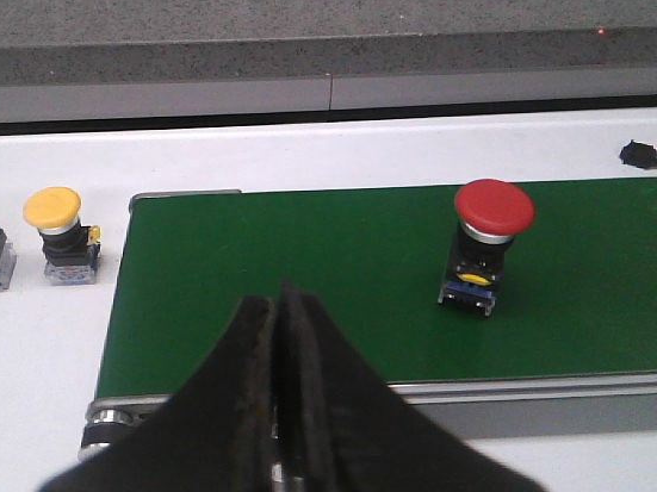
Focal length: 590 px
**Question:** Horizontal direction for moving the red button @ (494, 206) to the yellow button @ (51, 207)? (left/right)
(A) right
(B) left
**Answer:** B

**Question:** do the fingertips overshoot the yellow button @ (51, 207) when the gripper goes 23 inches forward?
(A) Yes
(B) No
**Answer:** A

